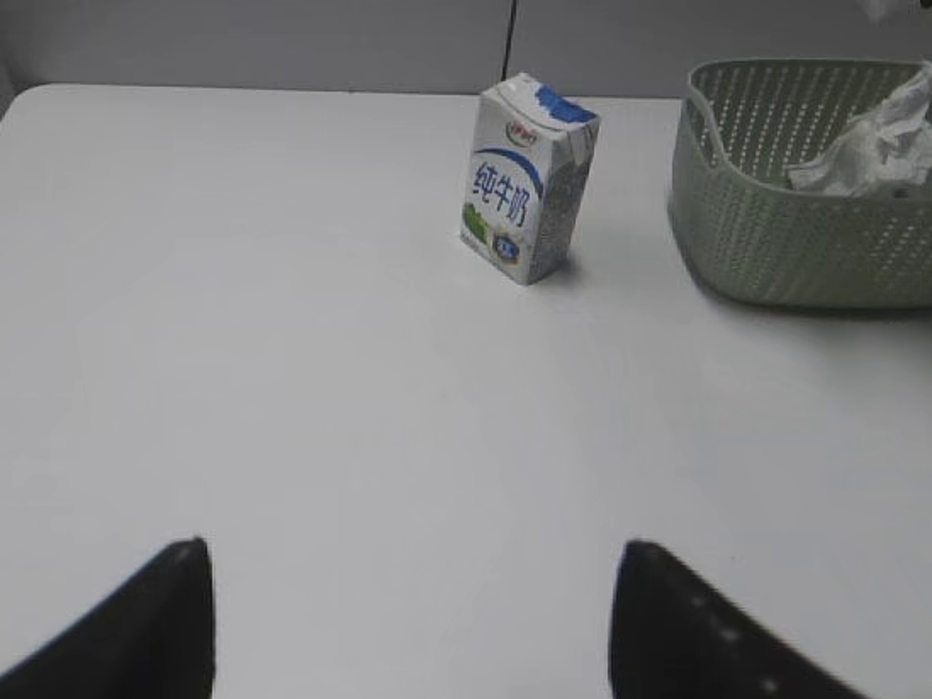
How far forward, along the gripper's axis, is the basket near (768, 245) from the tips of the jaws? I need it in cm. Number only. 37.0
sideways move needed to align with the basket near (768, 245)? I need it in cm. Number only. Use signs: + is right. +20.5
